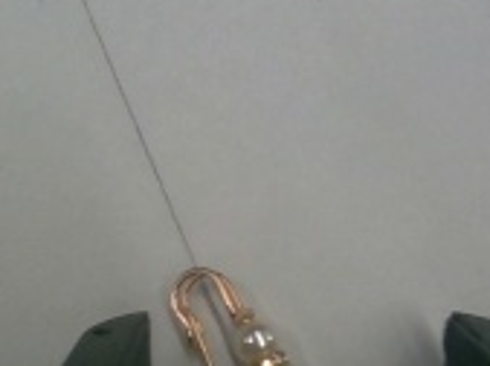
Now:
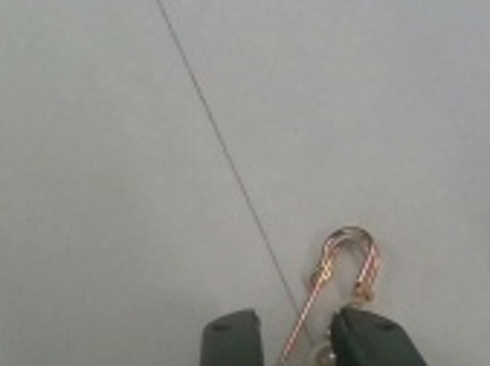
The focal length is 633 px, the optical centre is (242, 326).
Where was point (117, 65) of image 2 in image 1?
[55, 115]
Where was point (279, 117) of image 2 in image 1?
[235, 179]
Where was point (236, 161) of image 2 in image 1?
[186, 226]
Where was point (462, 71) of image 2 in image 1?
[432, 134]
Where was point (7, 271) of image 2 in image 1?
out of view
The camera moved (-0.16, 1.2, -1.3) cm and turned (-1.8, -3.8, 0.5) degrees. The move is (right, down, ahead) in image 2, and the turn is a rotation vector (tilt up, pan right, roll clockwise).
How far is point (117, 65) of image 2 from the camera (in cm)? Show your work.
Same point in image 1: (55, 115)
Lens distortion: small
Without the rotation = (55, 115) rotated by (1.8, 3.8, -0.5) degrees = (96, 98)
Disparity in y = 98 - 65 = 33 px
Pixels from centre = 98 - 326 = -228 px
Depth = (focal length · move down - pixels from centre · move ahead) / disparity = (633 · 1.2 - (-228) · (-1.3)) / 33 = (759.6 - 296.4) / 33 = 463.2 / 33 = 14.0 cm
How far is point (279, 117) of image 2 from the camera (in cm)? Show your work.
Same point in image 1: (235, 179)
Lens distortion: small
Without the rotation = (235, 179) rotated by (1.8, 3.8, -0.5) degrees = (276, 158)
Disparity in y = 158 - 117 = 41 px
Pixels from centre = 158 - 326 = -168 px
Depth = (focal length · move down - pixels from centre · move ahead) / disparity = (633 · 1.2 - (-168) · (-1.3)) / 41 = (759.6 - 218.4) / 41 = 541.2 / 41 = 13.2 cm
